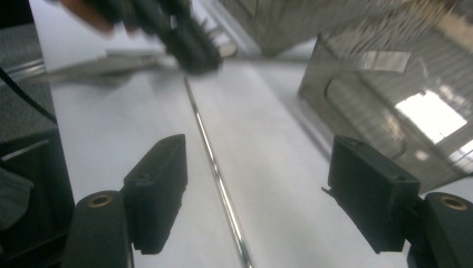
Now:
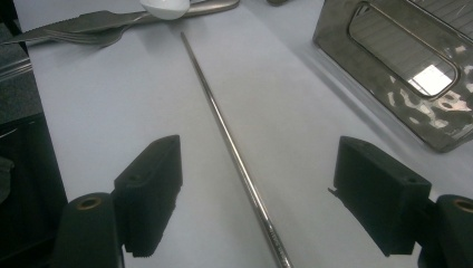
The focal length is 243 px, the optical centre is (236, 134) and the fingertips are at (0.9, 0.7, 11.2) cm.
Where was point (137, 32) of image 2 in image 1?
[146, 76]
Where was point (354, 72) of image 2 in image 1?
[331, 123]
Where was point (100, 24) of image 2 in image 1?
[114, 65]
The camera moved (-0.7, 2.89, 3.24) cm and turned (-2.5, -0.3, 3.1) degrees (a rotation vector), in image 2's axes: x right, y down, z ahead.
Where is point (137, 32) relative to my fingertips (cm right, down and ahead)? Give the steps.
Same point in image 1: (146, 76)
Lens distortion: small
Corrected for the turn = (146, 76) rotated by (2.5, 0.3, -3.1) degrees = (143, 70)
Shift in y = 70 - 32 = 38 px
Pixels from centre = 70 - 134 = -64 px
Depth = (focal length * move down - pixels from centre * move ahead) / shift = (243 * 2.89 - (-64) * 3.24) / 38 = (702.27 - (-207.36)) / 38 = 909.63 / 38 = 23.9 cm
Right of the camera = (x - centre x) * depth / focal length = (137 - 236) * 23.9 / 243 = -9.7 cm
Down from the camera = (y - centre y) * depth / focal length = (32 - 134) * 23.9 / 243 = -10.0 cm
From the fingertips = (right, down, depth) - fingertips = (-9.7, -10.0, 23.9) - (0.9, 0.7, 11.2) = (-10.6, -10.7, 12.7) cm
Between the fingers? no
